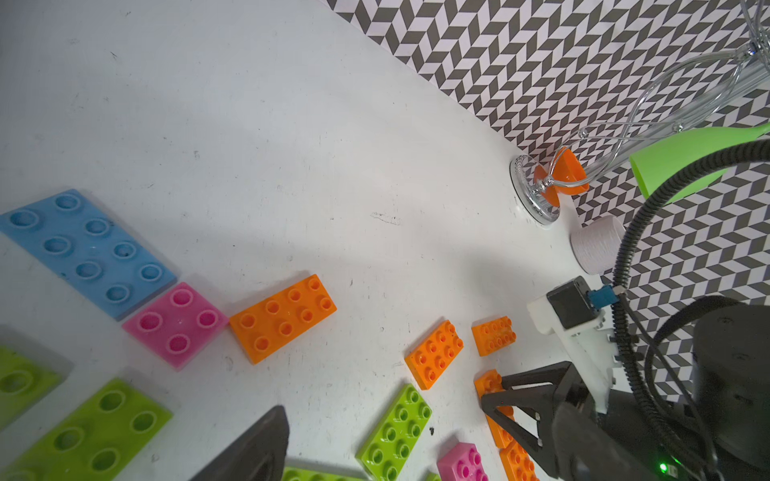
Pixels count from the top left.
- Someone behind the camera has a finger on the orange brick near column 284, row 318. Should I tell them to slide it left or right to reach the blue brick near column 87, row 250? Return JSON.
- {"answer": "left"}
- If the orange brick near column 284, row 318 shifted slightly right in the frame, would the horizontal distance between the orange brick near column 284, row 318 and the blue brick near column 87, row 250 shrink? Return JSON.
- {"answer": "no"}
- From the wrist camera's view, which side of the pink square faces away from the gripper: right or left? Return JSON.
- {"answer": "left"}
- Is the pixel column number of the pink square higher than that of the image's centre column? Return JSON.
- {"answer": "no"}
